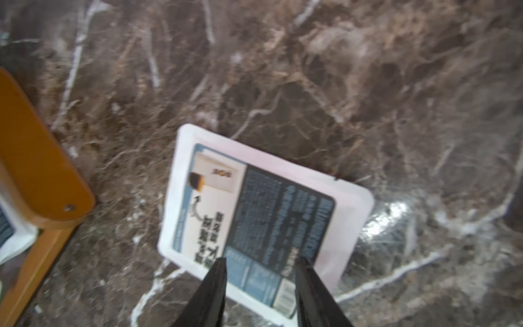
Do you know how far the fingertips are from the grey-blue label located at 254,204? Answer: 1.3 in.
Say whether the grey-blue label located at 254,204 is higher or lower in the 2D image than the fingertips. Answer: Higher.
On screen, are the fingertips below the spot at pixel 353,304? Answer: No.
